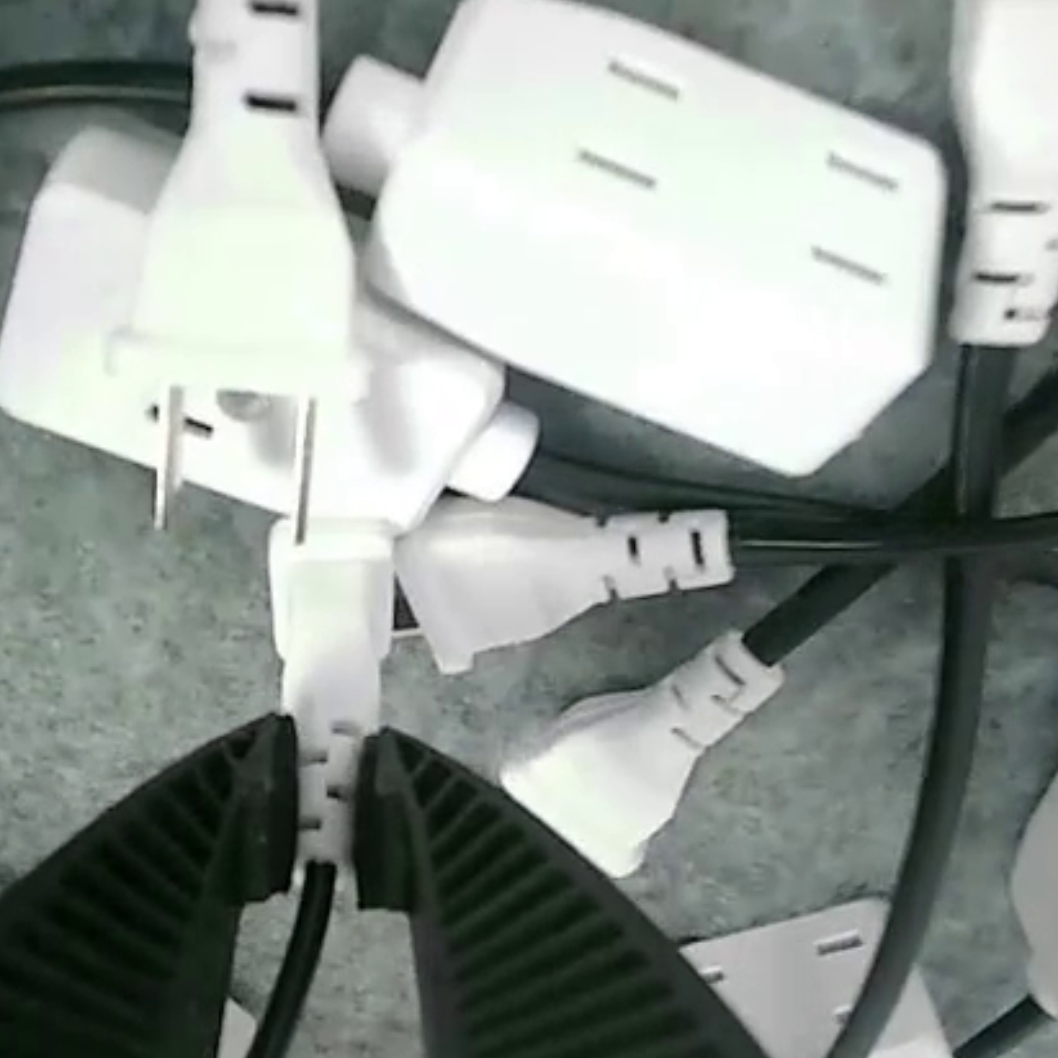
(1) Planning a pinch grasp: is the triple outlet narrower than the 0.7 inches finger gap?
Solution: No
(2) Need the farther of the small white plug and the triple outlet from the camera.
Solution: small white plug
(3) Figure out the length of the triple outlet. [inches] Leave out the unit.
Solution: 2.3
